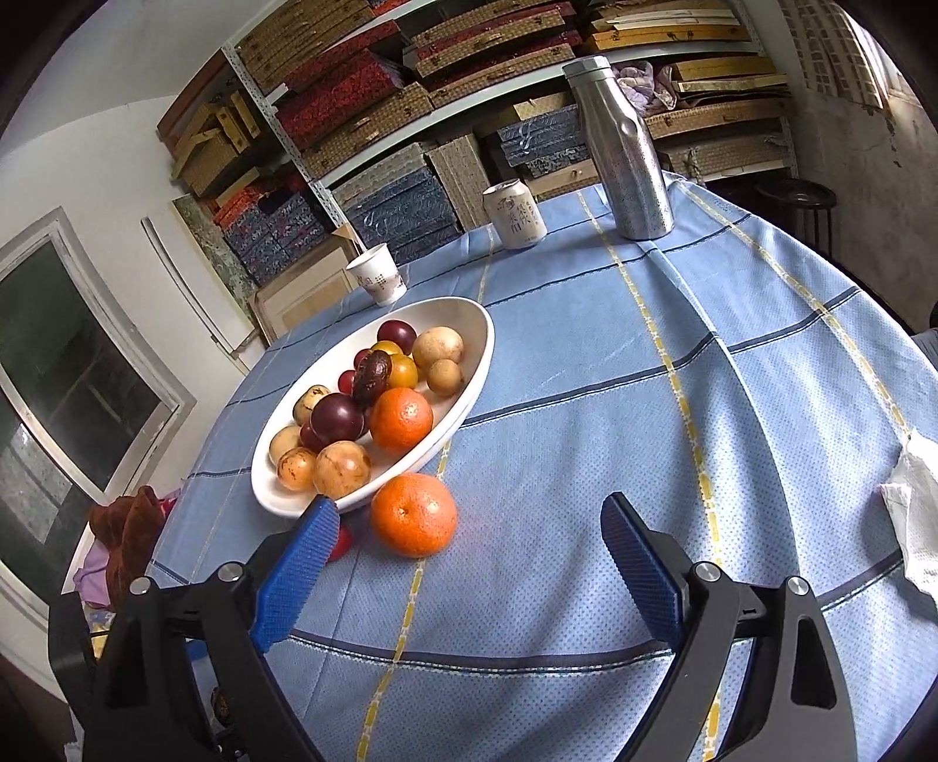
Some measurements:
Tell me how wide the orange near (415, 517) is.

4.6 cm

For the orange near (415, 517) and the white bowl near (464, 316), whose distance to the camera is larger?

the white bowl

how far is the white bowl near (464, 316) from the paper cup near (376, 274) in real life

25.2 cm

